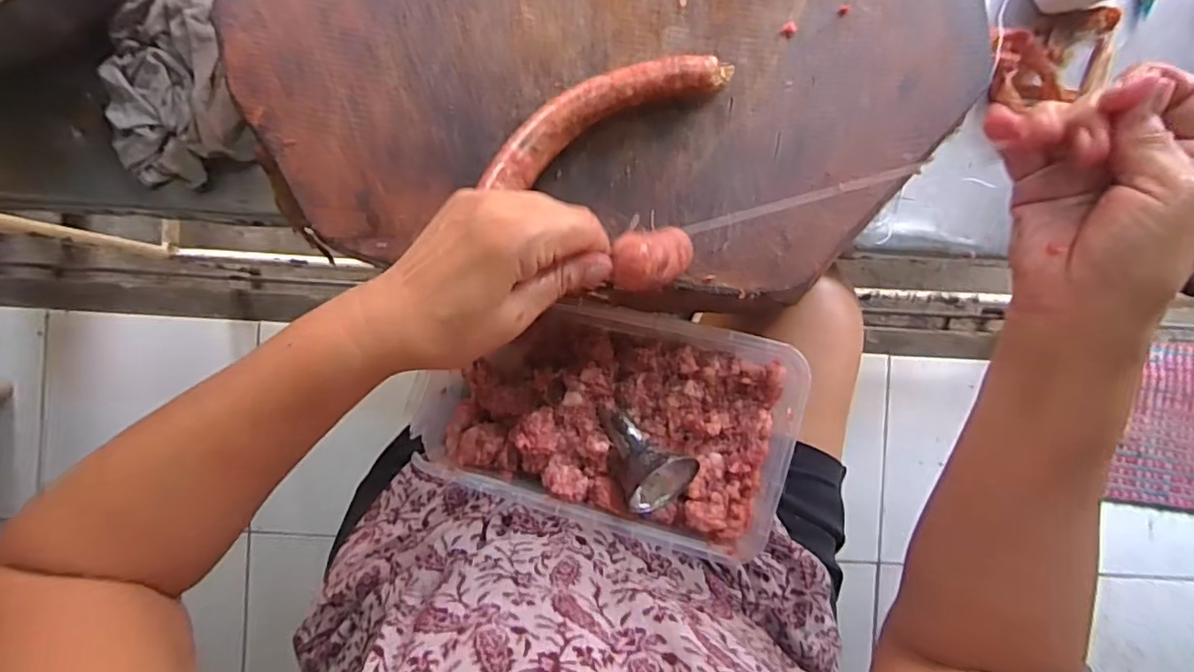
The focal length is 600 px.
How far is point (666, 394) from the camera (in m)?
0.40
